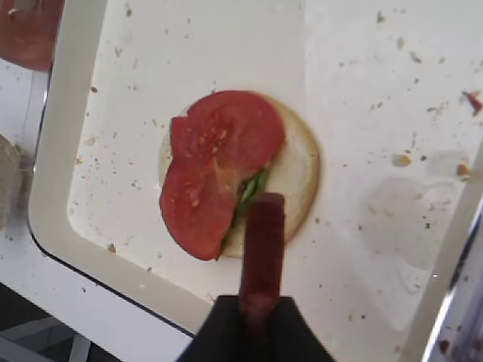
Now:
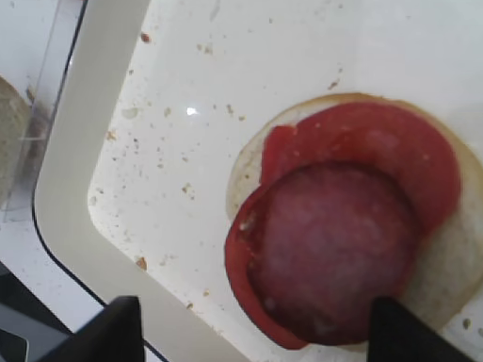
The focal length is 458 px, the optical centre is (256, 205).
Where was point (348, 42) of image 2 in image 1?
[216, 64]
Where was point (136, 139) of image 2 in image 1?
[96, 159]
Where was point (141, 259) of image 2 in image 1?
[111, 245]
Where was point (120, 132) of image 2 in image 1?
[84, 157]
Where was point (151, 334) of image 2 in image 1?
[121, 288]
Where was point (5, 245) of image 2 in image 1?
[7, 270]
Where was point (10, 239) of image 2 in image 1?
[12, 263]
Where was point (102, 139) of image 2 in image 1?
[73, 165]
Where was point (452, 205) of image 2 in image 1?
[282, 140]
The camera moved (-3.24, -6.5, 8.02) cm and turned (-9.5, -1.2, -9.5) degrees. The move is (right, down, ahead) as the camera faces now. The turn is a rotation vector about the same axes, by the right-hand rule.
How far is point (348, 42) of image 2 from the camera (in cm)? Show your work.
Match in image 1: (216, 64)
Lens distortion: small
Without the rotation = (216, 64) rotated by (9.5, 1.2, 9.5) degrees = (255, -28)
Disparity in x = 255 − 348 = -93 px
Pixels from centre = 255 − 256 = -1 px
Depth = (focal length × move right − pixels from centre × move ahead) / disparity = (458 × (-3.24) − (-1) × 8.02) / (-93) = (-1483.92 − (-8.02)) / (-93) = -1475.9 / (-93) = 15.9 cm
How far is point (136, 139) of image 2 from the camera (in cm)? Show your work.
Match in image 1: (96, 159)
Lens distortion: small
Without the rotation = (96, 159) rotated by (9.5, 1.2, 9.5) degrees = (118, 55)
Disparity in y = 55 − 139 = -84 px
Pixels from centre = 55 − 205 = -150 px
Depth = (focal length × move down − pixels from centre × move ahead) / disparity = (458 × (-6.5) − (-150) × 8.02) / (-84) = (-2977 − (-1203)) / (-84) = -1774 / (-84) = 21.1 cm
